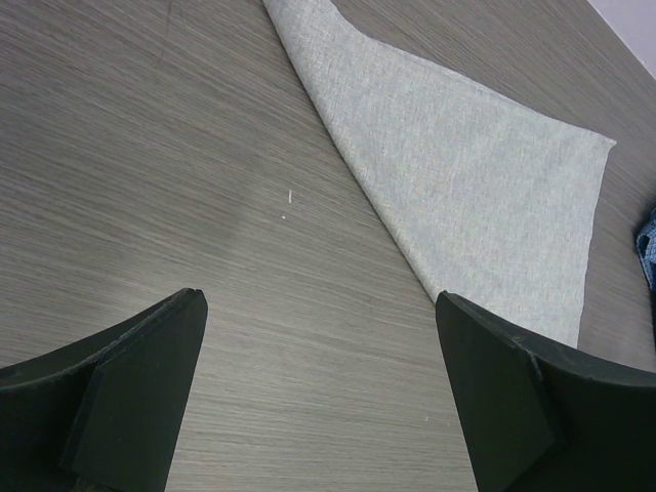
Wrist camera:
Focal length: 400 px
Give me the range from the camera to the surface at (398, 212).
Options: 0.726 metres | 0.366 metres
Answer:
0.366 metres
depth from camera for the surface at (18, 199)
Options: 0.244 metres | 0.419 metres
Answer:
0.244 metres
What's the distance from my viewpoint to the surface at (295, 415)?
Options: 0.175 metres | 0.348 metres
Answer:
0.348 metres
